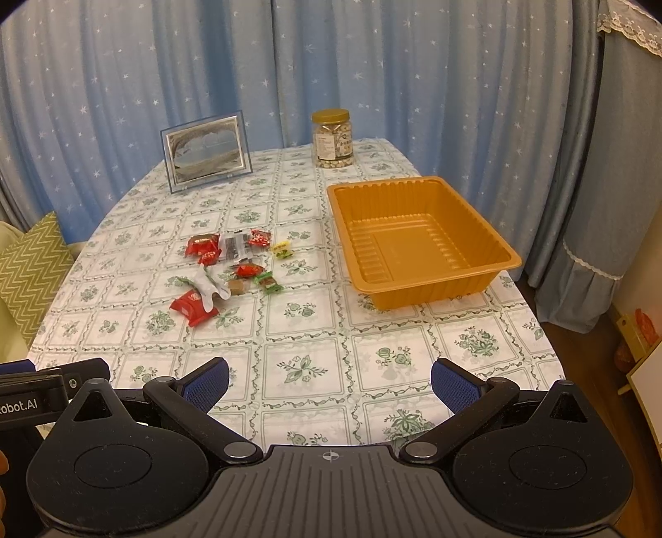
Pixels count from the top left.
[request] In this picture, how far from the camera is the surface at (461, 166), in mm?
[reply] 1005 mm.
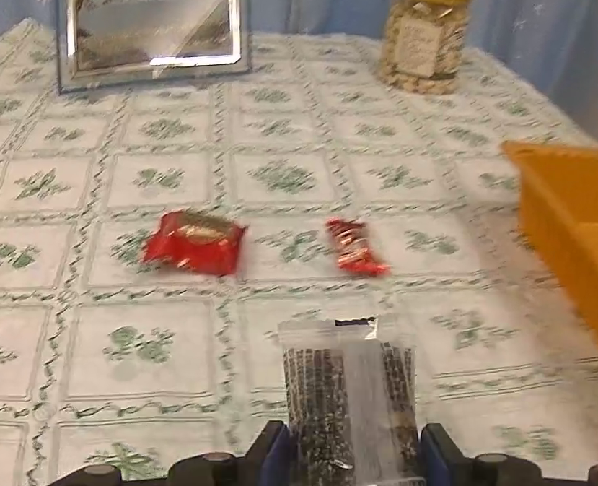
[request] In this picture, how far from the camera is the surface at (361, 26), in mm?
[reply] 869 mm.
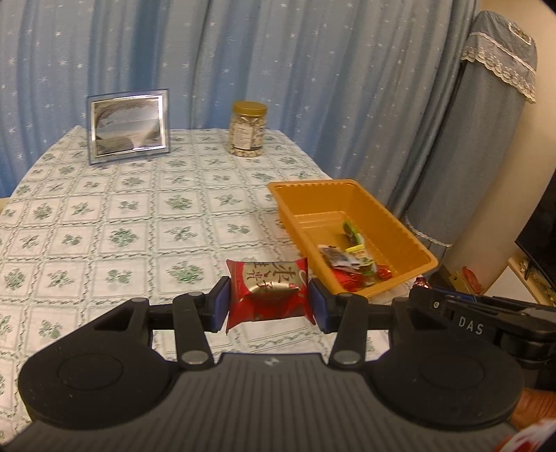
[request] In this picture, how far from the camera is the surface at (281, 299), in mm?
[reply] 137 mm.
